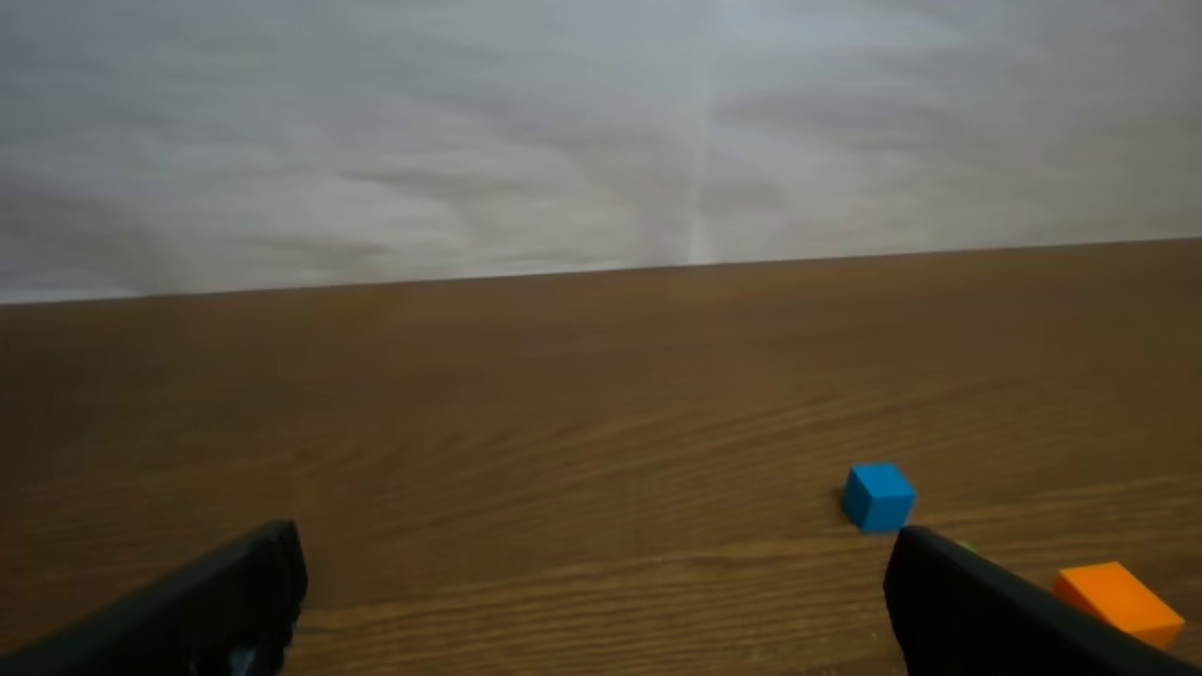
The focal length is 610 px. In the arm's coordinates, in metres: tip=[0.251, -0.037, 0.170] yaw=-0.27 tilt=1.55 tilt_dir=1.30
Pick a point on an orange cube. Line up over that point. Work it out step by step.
Orange cube: at (1118, 601)
Spot straight below the gripper: below the image
Error right in the image ~ 0.190 m
Error up in the image ~ 0.092 m
Image right, in the arm's axes = (cos(yaw), sin(yaw)) = (cos(-0.27), sin(-0.27)) = (0.964, -0.267)
Image up, in the arm's axes = (-sin(yaw), cos(yaw)) = (0.267, 0.964)
Move = error right * image right + error up * image up = 0.190 * (0.964, -0.267) + 0.092 * (0.267, 0.964) = (0.208, 0.038) m
Goal = tip + move = (0.251, -0.037) + (0.208, 0.038) = (0.459, 0.001) m
Length of the move = sqrt(0.208**2 + 0.038**2) = 0.211 m
Already lined up (within 0.02 m)? 0.211 >= 0.02, so no
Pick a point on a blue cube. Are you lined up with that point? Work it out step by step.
Blue cube: at (876, 496)
Spot straight below the gripper: below the image
Error right in the image ~ 0.154 m
Error up in the image ~ 0.198 m
Image right, in the arm's axes = (cos(yaw), sin(yaw)) = (cos(-0.27), sin(-0.27)) = (0.964, -0.267)
Image up, in the arm's axes = (-sin(yaw), cos(yaw)) = (0.267, 0.964)
Move = error right * image right + error up * image up = 0.154 * (0.964, -0.267) + 0.198 * (0.267, 0.964) = (0.201, 0.150) m
Goal = tip + move = (0.251, -0.037) + (0.201, 0.150) = (0.452, 0.113) m
Length of the move = sqrt(0.201**2 + 0.150**2) = 0.251 m
Lined up (within 0.02 m)? 0.251 >= 0.02, so no
